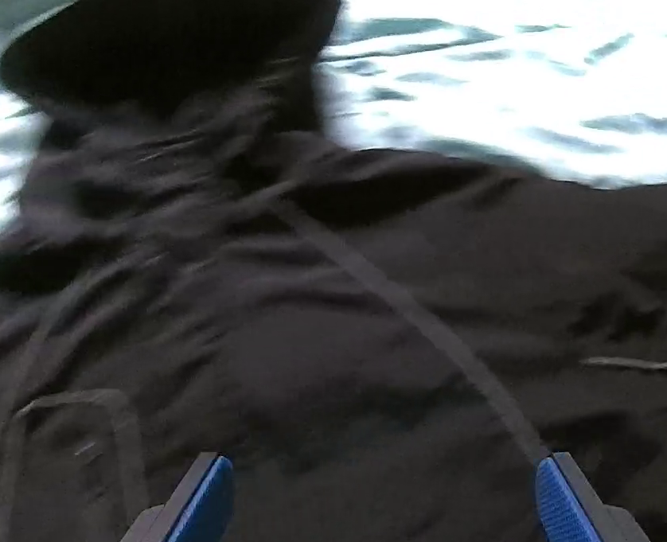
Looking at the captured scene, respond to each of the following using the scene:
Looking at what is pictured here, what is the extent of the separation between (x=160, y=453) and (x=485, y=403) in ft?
0.532

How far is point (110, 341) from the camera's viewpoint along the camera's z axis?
24.9cm

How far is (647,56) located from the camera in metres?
0.364

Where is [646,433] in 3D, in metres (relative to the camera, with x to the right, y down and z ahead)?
(0.154, 0.078, 0.198)

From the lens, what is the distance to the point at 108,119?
11.99 inches

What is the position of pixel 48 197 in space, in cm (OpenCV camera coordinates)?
(-18.6, -5.1, 27.9)

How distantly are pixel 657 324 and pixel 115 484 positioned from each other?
30.1 cm

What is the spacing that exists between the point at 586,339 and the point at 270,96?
23.6cm

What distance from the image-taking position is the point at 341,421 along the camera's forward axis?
0.737ft

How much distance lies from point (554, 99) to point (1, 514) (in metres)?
0.474

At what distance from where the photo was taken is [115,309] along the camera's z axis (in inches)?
10.08

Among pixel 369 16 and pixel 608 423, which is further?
pixel 369 16

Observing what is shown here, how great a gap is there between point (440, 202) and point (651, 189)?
14.4 cm

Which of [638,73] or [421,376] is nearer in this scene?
[421,376]

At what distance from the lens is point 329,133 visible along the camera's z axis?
0.351 metres

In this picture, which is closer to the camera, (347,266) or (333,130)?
(347,266)

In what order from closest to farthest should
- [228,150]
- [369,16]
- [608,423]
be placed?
1. [608,423]
2. [228,150]
3. [369,16]

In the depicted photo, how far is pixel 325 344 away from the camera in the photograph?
247mm

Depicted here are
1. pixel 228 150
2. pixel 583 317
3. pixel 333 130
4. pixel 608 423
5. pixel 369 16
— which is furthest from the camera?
pixel 369 16

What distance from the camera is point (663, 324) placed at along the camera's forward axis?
0.227 metres

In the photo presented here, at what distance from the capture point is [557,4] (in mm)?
412

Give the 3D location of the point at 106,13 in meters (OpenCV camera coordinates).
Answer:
(-0.170, -0.191, 0.297)

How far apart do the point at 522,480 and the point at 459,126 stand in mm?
250
